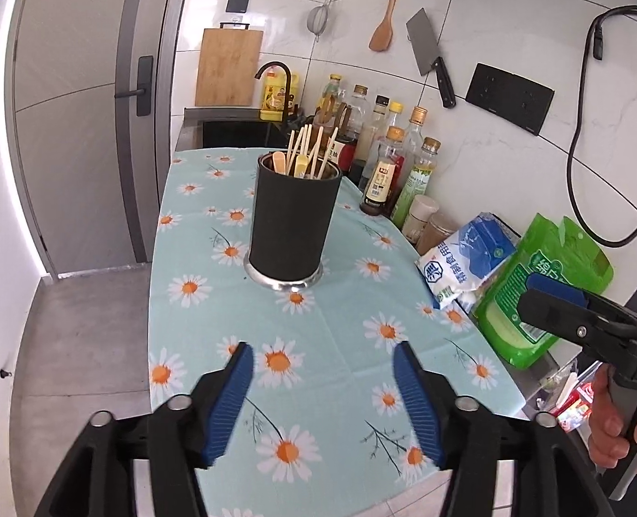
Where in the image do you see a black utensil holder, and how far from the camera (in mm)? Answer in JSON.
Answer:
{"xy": [294, 225], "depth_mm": 346}

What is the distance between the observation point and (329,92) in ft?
2.43

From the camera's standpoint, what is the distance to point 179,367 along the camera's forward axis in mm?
275

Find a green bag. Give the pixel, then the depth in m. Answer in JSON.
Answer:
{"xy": [512, 303], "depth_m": 0.367}

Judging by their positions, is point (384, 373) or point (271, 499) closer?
point (271, 499)

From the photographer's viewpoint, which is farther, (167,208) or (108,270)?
(108,270)

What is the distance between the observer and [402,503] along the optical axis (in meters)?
0.82

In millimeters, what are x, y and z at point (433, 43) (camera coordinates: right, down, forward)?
(249, -486, 470)

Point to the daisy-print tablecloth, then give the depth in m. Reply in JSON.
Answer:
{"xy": [324, 337], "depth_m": 0.354}

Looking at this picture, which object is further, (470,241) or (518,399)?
(470,241)

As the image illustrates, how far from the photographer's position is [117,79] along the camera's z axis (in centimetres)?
83.6

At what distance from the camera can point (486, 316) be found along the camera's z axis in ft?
1.35

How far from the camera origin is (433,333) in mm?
393

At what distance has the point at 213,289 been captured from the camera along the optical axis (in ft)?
1.23

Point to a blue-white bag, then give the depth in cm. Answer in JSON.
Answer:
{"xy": [468, 253], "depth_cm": 43.9}

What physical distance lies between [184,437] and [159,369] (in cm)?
25.8

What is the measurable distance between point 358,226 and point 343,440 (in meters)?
0.42

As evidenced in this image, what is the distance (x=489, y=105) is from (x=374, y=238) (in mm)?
350

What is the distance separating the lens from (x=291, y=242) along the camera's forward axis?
0.36 meters

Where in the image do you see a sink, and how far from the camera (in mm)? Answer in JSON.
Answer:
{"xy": [236, 128], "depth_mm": 1131}

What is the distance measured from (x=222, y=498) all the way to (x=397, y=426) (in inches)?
7.87

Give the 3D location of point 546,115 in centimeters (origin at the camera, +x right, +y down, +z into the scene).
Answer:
(35.7, -23.6, 30.7)
